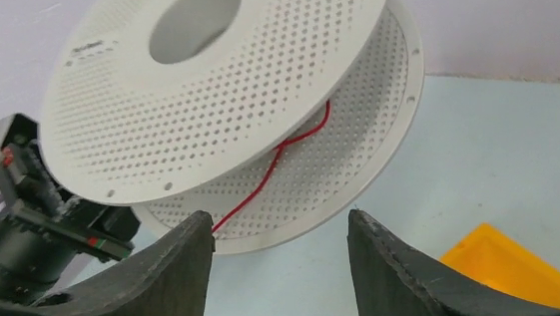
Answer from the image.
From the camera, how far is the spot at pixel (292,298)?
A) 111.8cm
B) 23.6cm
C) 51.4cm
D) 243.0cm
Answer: C) 51.4cm
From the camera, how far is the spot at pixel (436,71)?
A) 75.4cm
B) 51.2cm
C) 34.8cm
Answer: A) 75.4cm
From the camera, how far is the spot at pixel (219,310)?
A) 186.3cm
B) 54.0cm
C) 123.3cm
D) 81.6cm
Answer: B) 54.0cm
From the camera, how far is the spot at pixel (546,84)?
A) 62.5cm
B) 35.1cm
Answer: A) 62.5cm
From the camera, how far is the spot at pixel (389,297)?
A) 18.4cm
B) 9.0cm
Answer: B) 9.0cm
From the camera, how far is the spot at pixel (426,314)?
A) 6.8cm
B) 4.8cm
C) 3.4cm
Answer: A) 6.8cm
